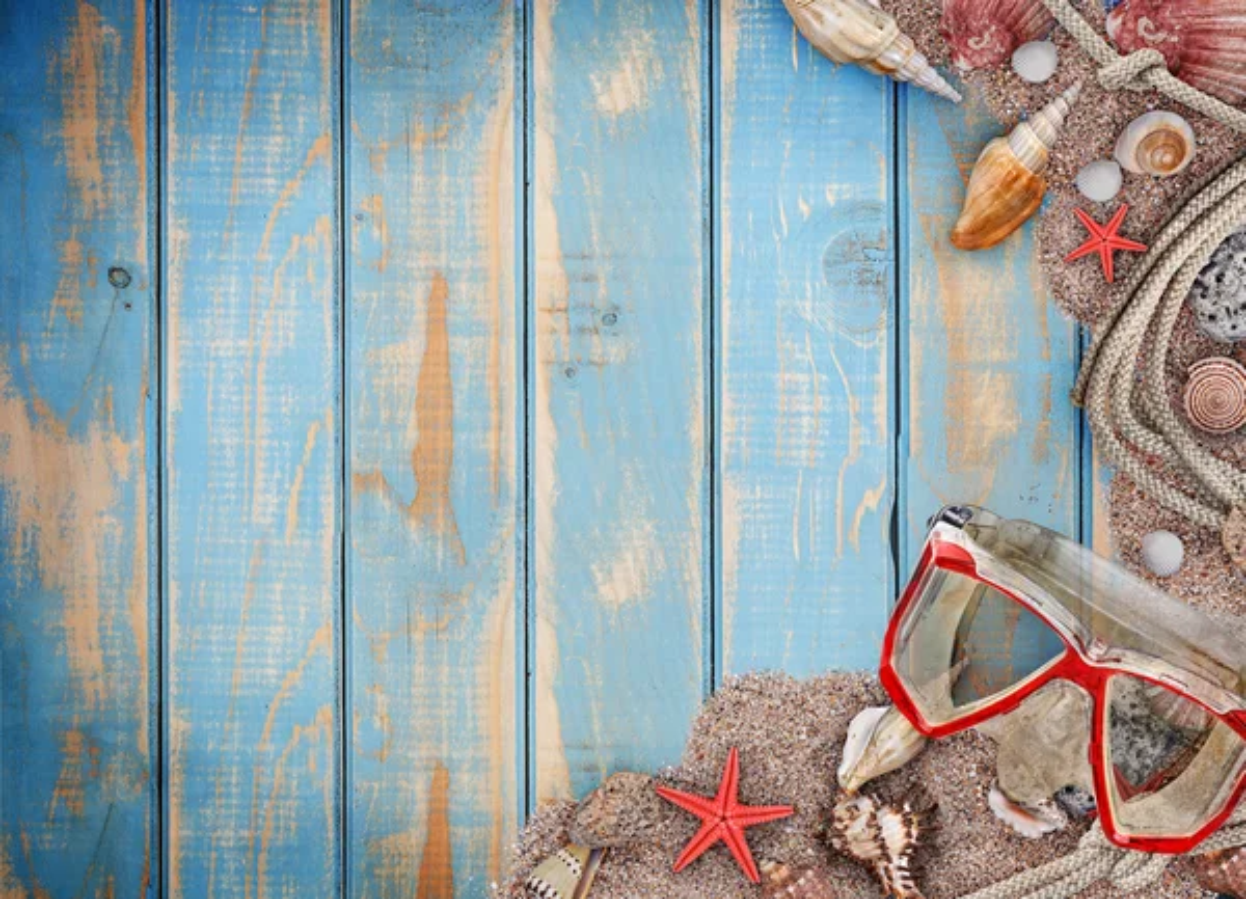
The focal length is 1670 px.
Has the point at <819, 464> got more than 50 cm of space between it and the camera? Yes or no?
Yes.
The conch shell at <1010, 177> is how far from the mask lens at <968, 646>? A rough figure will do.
Around 20 cm.
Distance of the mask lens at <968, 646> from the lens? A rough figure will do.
Around 71 cm.
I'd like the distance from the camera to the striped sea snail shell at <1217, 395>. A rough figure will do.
Around 68 cm.
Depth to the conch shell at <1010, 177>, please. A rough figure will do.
Around 69 cm.
